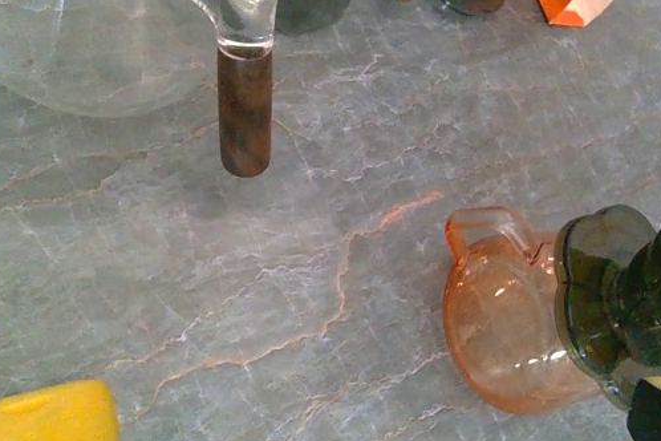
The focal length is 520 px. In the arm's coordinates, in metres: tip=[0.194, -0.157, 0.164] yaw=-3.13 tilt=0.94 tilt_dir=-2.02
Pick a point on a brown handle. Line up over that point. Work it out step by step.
Brown handle: pixel (244, 79)
Where the gripper would land: (184, 408)
Offset right in the image ≈ -0.007 m (as if seen from straight overhead; perspective puts the point's pixel right of the landing spot)
Offset up in the image ≈ 0.114 m
Image right, in the arm's axes = (cos(yaw), sin(yaw)) = (cos(-3.13), sin(-3.13)) = (-1.000, -0.012)
Image up, in the arm's axes = (-sin(yaw), cos(yaw)) = (0.012, -1.000)
Move = offset right × image right + offset up × image up = -0.007 × (-1.000, -0.012) + 0.114 × (0.012, -1.000) = (0.008, -0.114) m
Target = tip + move = (0.194, -0.157) + (0.008, -0.114) = (0.202, -0.271) m
Distance to move = √(0.008² + (-0.114)²) = 0.114 m
Lined up before the move (within 0.02 m)? 0.114 ≥ 0.02, so no
